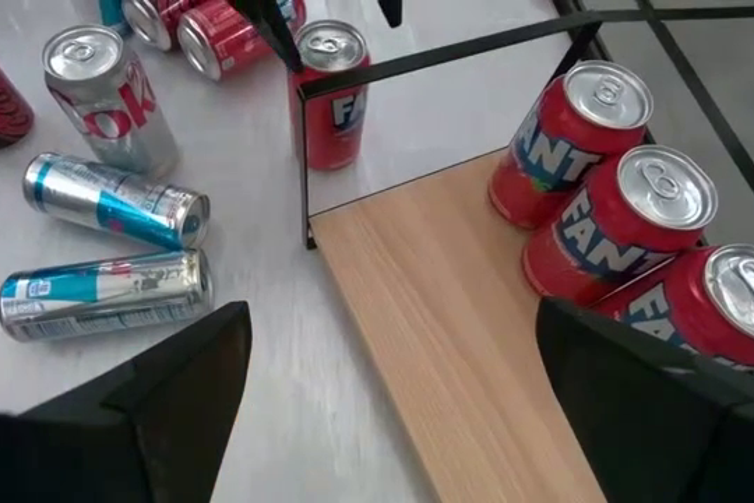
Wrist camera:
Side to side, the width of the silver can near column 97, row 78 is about 6.4cm.
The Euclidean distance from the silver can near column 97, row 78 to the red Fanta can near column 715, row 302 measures 38.5cm.
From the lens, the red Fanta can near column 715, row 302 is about 21.8cm away.
